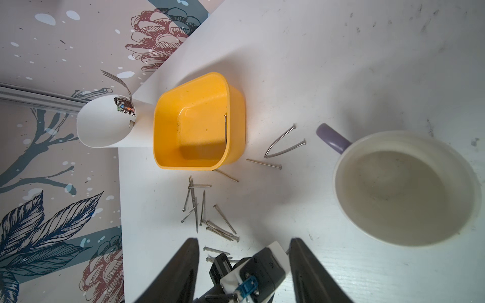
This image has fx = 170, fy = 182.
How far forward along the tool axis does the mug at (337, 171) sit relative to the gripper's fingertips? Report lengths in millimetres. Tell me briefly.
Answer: Around 66 millimeters forward.
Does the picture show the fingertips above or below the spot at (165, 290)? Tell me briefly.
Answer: In the picture, the fingertips are above the spot at (165, 290).
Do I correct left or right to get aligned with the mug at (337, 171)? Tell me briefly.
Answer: Right, that's it.
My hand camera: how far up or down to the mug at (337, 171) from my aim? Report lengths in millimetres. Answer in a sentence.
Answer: It's 4 millimeters up.
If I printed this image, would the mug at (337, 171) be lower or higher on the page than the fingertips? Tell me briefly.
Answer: The mug at (337, 171) is higher in the image.
